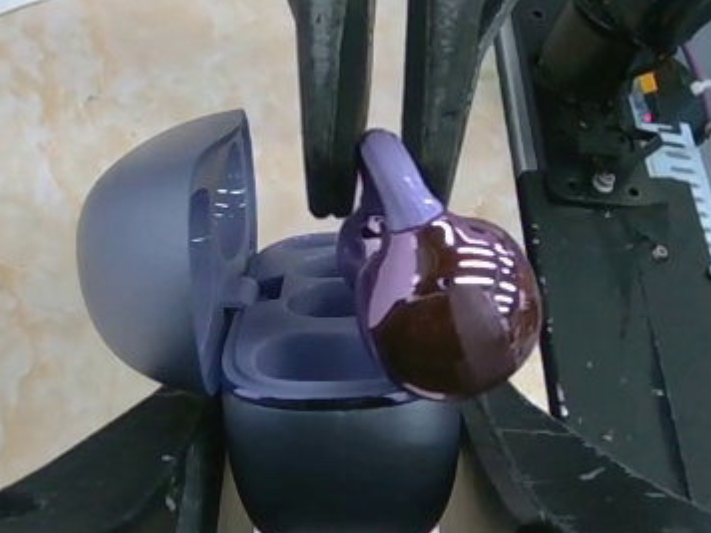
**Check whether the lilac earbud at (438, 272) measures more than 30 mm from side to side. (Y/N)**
N

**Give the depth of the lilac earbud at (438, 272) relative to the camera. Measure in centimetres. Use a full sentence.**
Seen from the camera, the lilac earbud at (438, 272) lies at a depth of 7.9 cm.

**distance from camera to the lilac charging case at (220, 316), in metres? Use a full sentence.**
From where the picture was taken, the lilac charging case at (220, 316) is about 0.104 m away.

